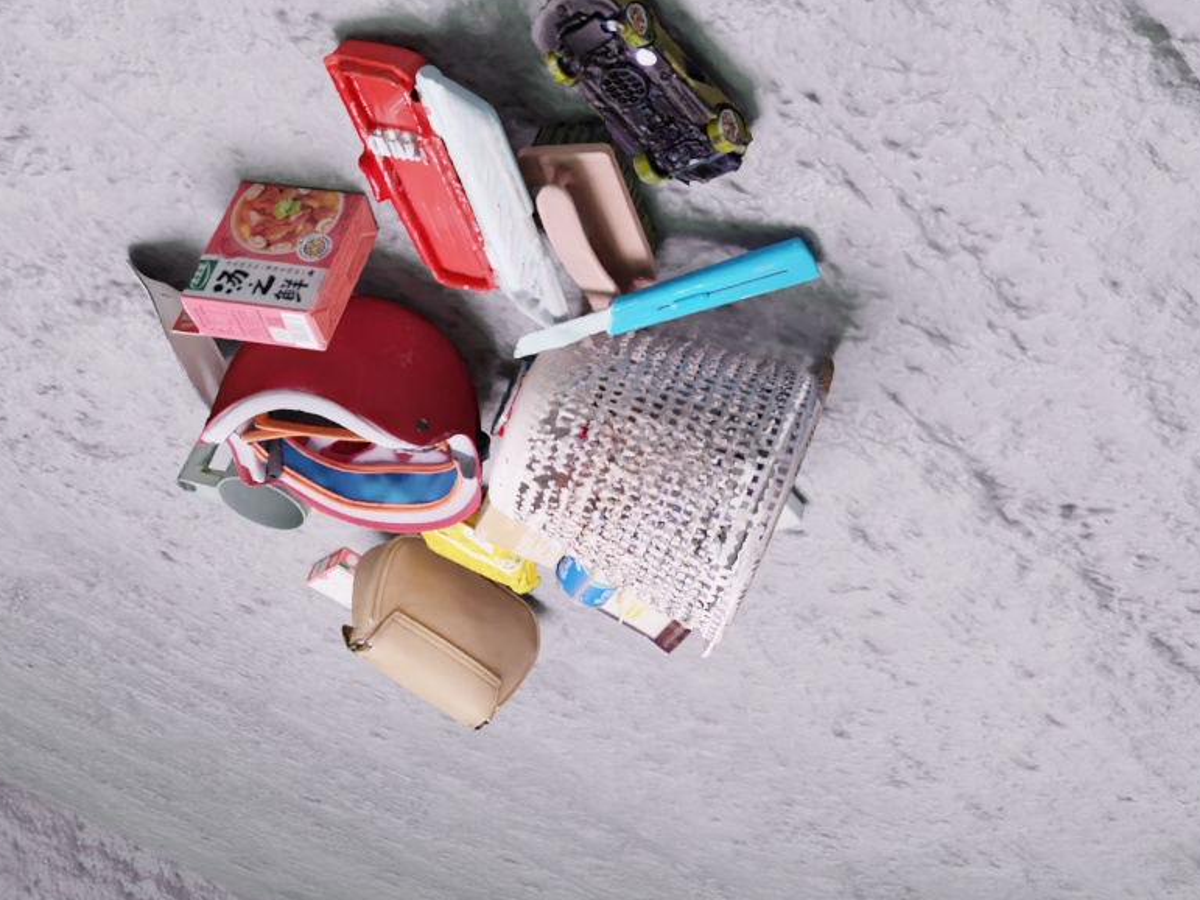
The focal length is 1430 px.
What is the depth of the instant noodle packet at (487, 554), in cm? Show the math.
Opposite edges: (427, 531), (538, 586)
Real span across the view ≈ 11.6 cm
Span in the image = √((538 − 427)² + (586 − 531)²) = 124 px
Depth = focal length × real span / span in the image = 1430 × 11.6 / 124 = 133.8 cm
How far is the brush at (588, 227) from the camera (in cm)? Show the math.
Opposite edges: (555, 123), (621, 295)
Real span across the view ≈ 12.0 cm
Span in the image = √((621 − 555)² + (295 − 123)²) = 184 px
Depth = focal length × real span / span in the image = 1430 × 12.0 / 184 = 93.3 cm
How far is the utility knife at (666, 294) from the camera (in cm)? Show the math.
Opposite edges: (513, 355), (814, 255)
Real span across the view ≈ 20.8 cm
Span in the image = √((814 − 513)² + (355 − 255)²) = 317 px
Depth = focal length × real span / span in the image = 1430 × 20.8 / 317 = 93.8 cm
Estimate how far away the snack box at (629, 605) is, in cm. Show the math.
Opposite edges: (555, 565), (681, 645)
Real span across the view ≈ 13.2 cm
Span in the image = √((681 − 555)² + (645 − 565)²) = 149 px
Depth = focal length × real span / span in the image = 1430 × 13.2 / 149 = 126.7 cm
